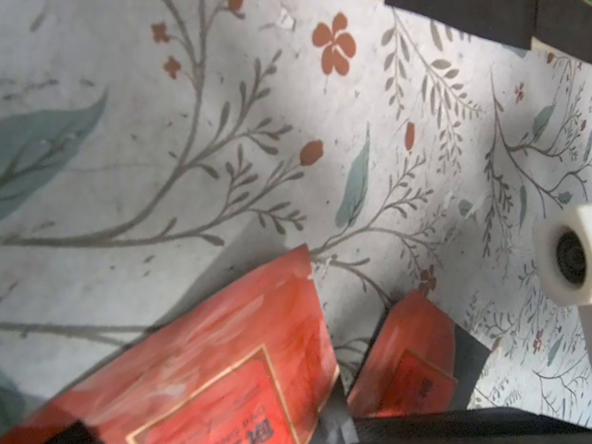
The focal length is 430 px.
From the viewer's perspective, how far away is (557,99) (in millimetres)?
247

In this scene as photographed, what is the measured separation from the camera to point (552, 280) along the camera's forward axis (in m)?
0.172

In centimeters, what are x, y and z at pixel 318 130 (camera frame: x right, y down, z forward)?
(0.7, -2.5, 12.5)

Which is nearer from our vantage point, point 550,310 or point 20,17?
point 20,17

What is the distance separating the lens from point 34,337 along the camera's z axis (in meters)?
0.085

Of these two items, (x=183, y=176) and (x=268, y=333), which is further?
(x=268, y=333)

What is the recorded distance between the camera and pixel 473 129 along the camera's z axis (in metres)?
0.188

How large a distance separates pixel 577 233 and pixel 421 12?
99 mm

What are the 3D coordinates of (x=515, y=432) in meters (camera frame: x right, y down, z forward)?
(0.069, 0.062, 0.136)

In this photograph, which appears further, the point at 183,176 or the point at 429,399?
the point at 429,399

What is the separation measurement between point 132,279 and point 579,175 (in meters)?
0.315

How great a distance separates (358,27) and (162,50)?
6.3 cm

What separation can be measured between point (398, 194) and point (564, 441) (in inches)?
3.38

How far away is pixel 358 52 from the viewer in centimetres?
13.0

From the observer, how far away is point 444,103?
0.167 meters

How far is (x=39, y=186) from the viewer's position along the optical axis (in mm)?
80

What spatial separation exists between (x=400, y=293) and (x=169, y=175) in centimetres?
10.9

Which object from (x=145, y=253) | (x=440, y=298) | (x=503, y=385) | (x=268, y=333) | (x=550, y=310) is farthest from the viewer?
(x=550, y=310)

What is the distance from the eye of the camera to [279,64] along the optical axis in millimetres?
111

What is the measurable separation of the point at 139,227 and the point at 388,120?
3.53 inches

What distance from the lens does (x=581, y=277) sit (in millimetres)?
159

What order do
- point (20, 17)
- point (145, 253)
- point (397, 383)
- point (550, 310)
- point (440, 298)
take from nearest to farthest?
1. point (20, 17)
2. point (145, 253)
3. point (397, 383)
4. point (440, 298)
5. point (550, 310)

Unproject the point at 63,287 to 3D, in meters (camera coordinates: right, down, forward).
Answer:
(-0.046, 0.012, 0.087)
